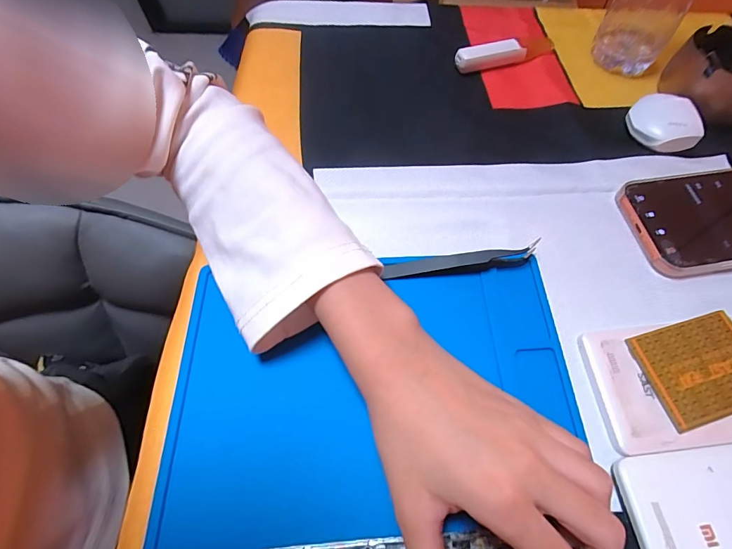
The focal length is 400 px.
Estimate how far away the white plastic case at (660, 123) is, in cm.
34.4
